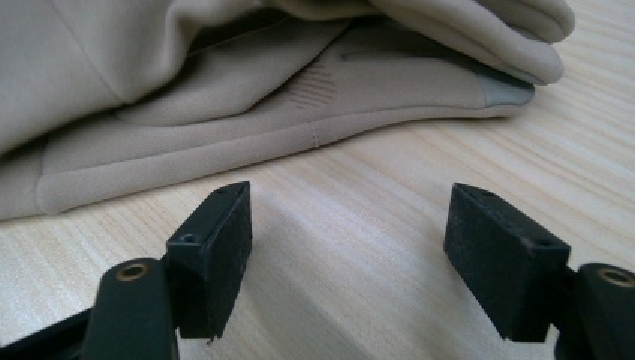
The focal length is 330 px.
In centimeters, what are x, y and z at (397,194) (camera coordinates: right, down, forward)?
(3.0, 0.5, 12.0)

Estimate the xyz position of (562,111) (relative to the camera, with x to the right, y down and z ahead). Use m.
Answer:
(0.106, -0.029, 0.139)

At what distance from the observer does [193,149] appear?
0.124 meters

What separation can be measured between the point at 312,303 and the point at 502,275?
0.182 feet

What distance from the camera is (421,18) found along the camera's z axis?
10.2cm

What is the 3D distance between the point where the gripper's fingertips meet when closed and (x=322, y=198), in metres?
0.009

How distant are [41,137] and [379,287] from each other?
0.440 feet

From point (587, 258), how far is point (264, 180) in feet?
0.372

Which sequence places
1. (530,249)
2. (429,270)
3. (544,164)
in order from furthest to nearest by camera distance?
(544,164) > (429,270) > (530,249)

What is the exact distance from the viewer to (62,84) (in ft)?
0.358

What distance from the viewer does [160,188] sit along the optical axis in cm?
12.0

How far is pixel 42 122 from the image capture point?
0.372 ft

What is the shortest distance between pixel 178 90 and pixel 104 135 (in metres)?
0.033

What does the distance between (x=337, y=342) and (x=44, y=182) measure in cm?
11.5

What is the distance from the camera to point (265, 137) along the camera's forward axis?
126mm

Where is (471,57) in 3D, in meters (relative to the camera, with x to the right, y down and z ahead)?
(0.066, -0.052, 0.138)

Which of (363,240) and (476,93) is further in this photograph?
(476,93)

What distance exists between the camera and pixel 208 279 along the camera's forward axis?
0.062 meters

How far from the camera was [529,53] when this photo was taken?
123mm

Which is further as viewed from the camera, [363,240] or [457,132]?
[457,132]

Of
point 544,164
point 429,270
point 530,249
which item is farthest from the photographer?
point 544,164

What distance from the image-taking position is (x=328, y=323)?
0.098 m

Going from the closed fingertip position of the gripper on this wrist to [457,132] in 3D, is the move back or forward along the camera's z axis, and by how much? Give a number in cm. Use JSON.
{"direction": "forward", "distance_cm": 2.1}

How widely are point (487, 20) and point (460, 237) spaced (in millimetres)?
74

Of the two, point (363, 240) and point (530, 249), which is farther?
point (363, 240)

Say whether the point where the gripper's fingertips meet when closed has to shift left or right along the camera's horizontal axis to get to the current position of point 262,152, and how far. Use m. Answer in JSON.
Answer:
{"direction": "left", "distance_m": 0.030}

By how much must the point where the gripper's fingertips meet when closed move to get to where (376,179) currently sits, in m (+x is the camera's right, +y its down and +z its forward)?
(0.014, -0.007, 0.010)
